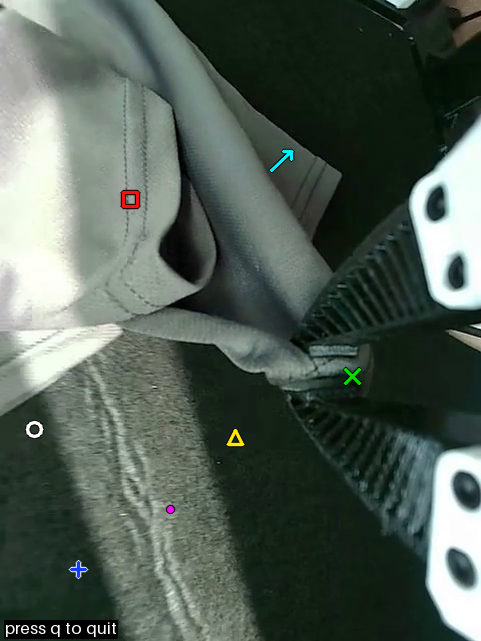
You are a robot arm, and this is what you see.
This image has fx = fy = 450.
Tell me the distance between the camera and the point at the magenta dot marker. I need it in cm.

About 21.4cm from the camera.

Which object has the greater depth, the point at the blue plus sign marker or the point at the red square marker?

Looks like the point at the blue plus sign marker.

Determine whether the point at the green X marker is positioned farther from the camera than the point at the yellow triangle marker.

no

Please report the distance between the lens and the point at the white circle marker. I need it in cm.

The camera is 19.4cm from the point at the white circle marker.

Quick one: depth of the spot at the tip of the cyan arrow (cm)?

Somewhere near 23.0cm.

